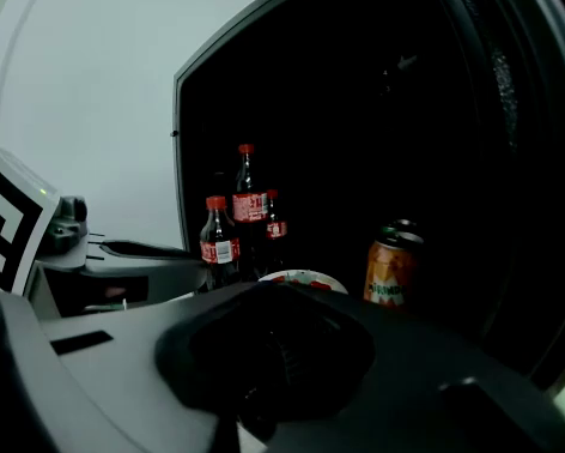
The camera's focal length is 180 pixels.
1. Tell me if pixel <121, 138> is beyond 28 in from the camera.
No.
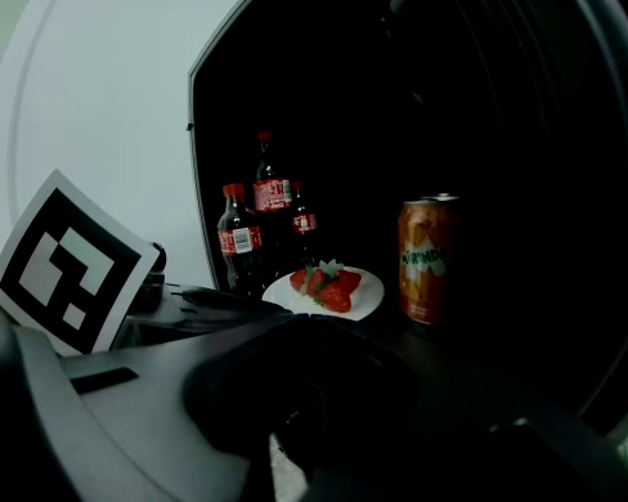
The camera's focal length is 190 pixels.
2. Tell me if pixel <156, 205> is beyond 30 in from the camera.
No.
